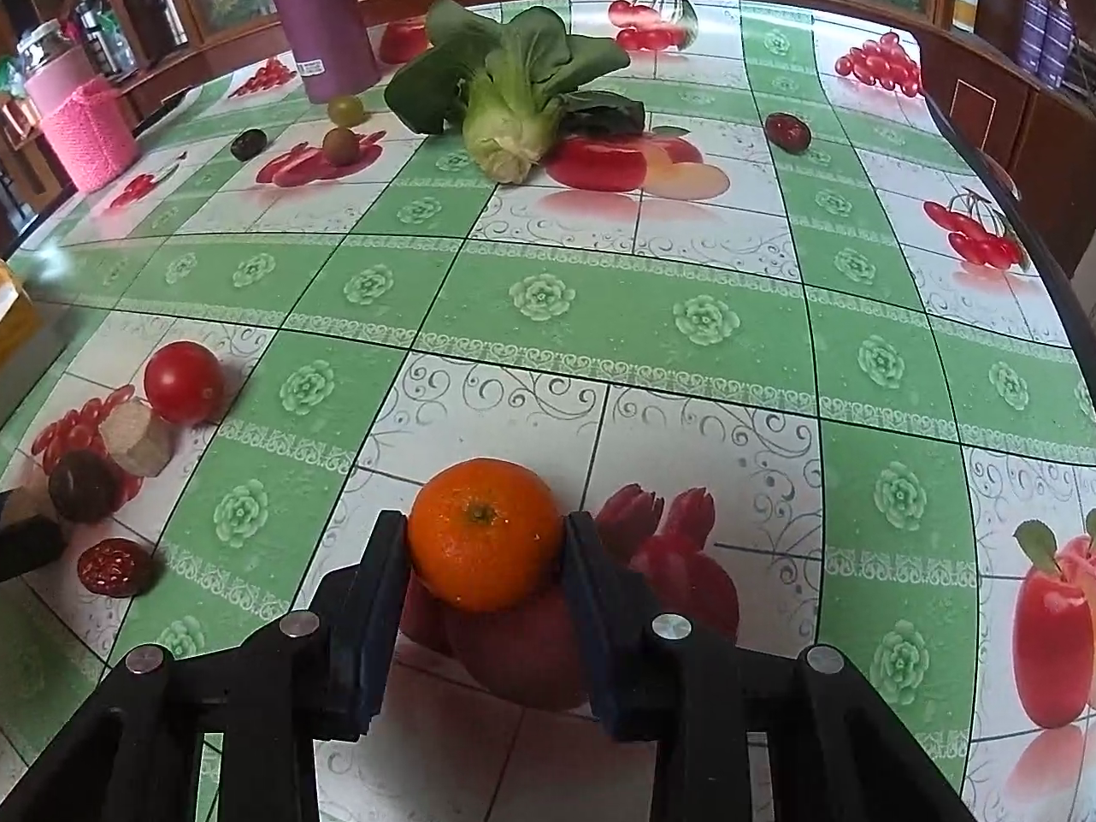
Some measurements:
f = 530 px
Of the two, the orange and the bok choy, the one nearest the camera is the orange.
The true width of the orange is 33 millimeters.
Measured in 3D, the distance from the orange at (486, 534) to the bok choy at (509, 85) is 210 millimeters.
